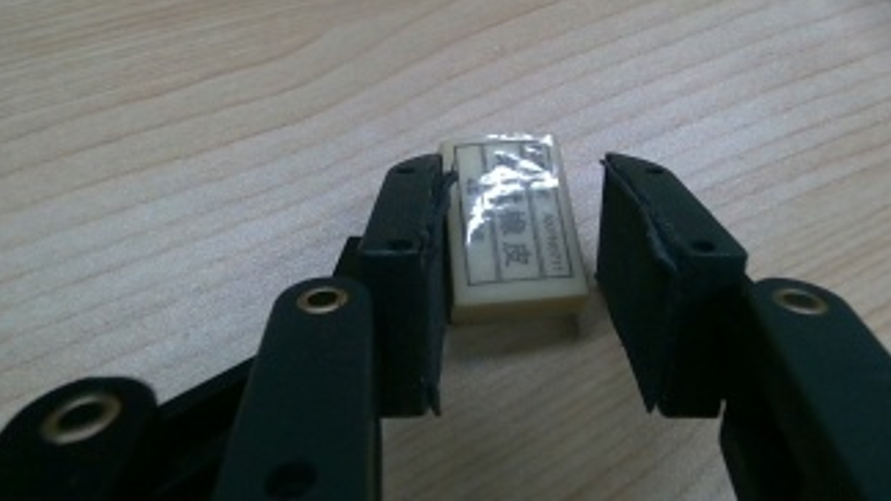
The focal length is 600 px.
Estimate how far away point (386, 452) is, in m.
0.097
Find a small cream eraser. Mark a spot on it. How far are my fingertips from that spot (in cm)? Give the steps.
Where the fingertips would meet: at (515, 210), depth ≈ 11.4 cm
Small cream eraser: at (515, 257), depth ≈ 8.7 cm
Forward = object depth - fingertip depth = 8.7 - 11.4 = -2.7 cm
Right of the fingertips ≈ -0.2 cm
Down from the fingertips ≈ 0.5 cm
Total distance = √(forward² + right² + down²) = √((-2.7)² + (-0.2)² + 0.5²) = 2.8 cm
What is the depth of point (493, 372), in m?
0.103
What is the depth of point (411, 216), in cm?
7.9
